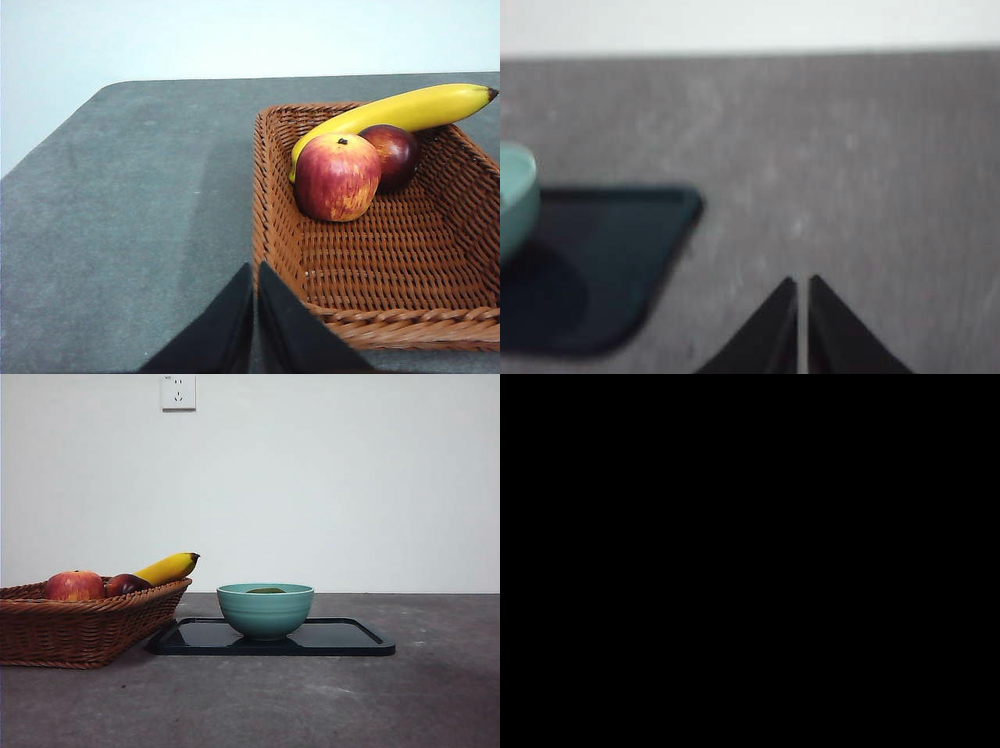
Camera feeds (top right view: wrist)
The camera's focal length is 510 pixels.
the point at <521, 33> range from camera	768 mm
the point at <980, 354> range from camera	247 mm
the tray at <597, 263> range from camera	344 mm
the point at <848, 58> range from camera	643 mm
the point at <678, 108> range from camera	558 mm
